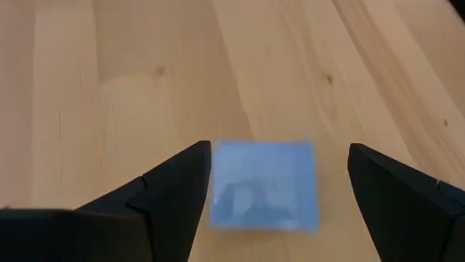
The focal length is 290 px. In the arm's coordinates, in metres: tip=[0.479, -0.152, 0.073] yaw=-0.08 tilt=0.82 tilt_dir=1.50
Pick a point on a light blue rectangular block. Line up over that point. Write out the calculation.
Light blue rectangular block: pixel (263, 198)
Where the gripper would land: (272, 180)
Error right in the image ~ -0.005 m
Error up in the image ~ -0.009 m
Image right, in the arm's axes = (cos(yaw), sin(yaw)) = (cos(-0.08), sin(-0.08)) = (0.997, -0.080)
Image up, in the arm's axes = (-sin(yaw), cos(yaw)) = (0.080, 0.997)
Move = error right * image right + error up * image up = -0.005 * (0.997, -0.080) + (-0.009) * (0.080, 0.997) = (-0.006, -0.009) m
Goal = tip + move = (0.479, -0.152) + (-0.006, -0.009) = (0.473, -0.161) m
Distance to move = sqrt((-0.006)**2 + (-0.009)**2) = 0.011 m
Lined up already (within 0.02 m)? 0.011 < 0.02, so yes
